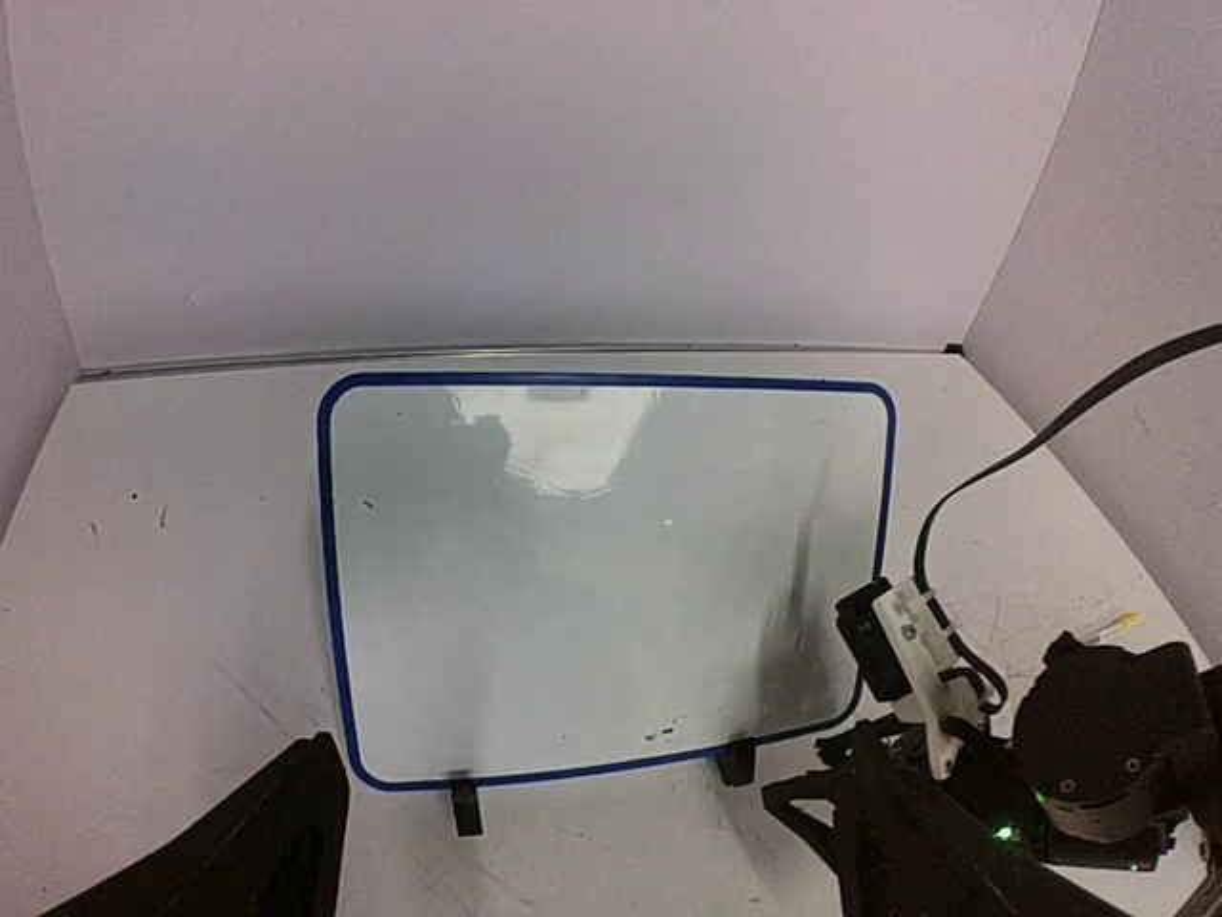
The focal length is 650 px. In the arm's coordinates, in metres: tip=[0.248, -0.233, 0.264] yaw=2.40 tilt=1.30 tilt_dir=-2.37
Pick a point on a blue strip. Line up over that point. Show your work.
Blue strip: at (363, 381)
Going straight down, the gripper lands: below the picture
Gap right in the picture ≈ -0.088 m
Gap up in the picture ≈ 0.183 m
Picture right, in the arm's axes = (cos(yaw), sin(yaw)) = (cos(2.40), sin(2.40)) = (-0.737, 0.675)
Picture up, in the arm's axes = (-sin(yaw), cos(yaw)) = (-0.675, -0.737)
Move = gap right × picture right + gap up × picture up = -0.088 × (-0.737, 0.675) + 0.183 × (-0.675, -0.737) = (-0.059, -0.194) m
Goal = tip + move = (0.248, -0.233) + (-0.059, -0.194) = (0.189, -0.427) m
Length of the move = √((-0.059)² + (-0.194)²) = 0.203 m
Already lined up (within 0.02 m)? 0.203 ≥ 0.02, so no
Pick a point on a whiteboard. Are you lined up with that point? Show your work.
Whiteboard: at (587, 572)
Going straight down, the gripper lands: below the picture
Gap right in the picture ≈ 0.023 m
Gap up in the picture ≈ 0.154 m
Picture right, in the arm's axes = (cos(yaw), sin(yaw)) = (cos(2.40), sin(2.40)) = (-0.737, 0.675)
Picture up, in the arm's axes = (-sin(yaw), cos(yaw)) = (-0.675, -0.737)
Move = gap right × picture right + gap up × picture up = 0.023 × (-0.737, 0.675) + 0.154 × (-0.675, -0.737) = (-0.121, -0.098) m
Goal = tip + move = (0.248, -0.233) + (-0.121, -0.098) = (0.127, -0.331) m
Length of the move = √((-0.121)² + (-0.098)²) = 0.156 m
Lined up (within 0.02 m)? 0.156 ≥ 0.02, so no
